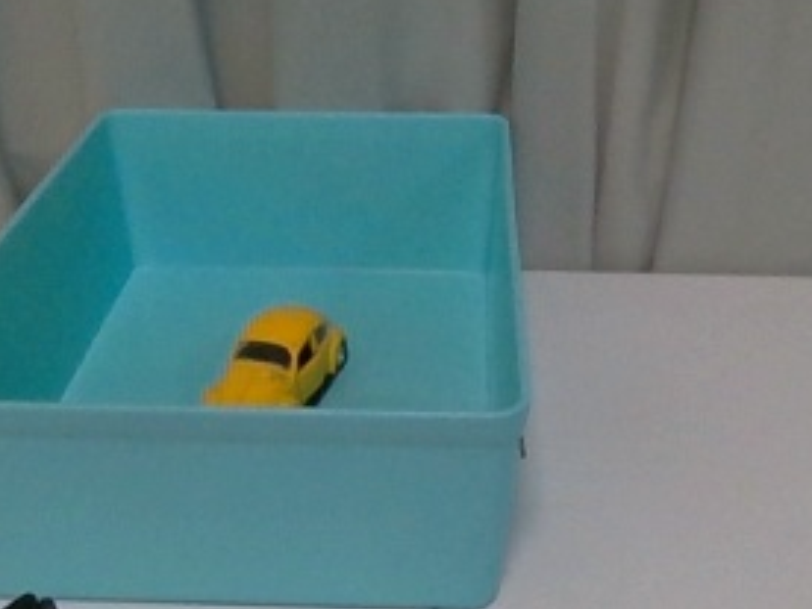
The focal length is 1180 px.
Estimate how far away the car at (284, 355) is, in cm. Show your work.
Real span ≈ 5.8 cm
Edges: (233, 355), (345, 355)
Apparent span = 345 − 233 = 112 px
Depth = focal length × real span ÷ apparent span = 1180 × 5.8 ÷ 112 = 61.1 cm
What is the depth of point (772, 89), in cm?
61.5
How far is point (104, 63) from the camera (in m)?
0.616
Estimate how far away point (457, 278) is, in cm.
67.7
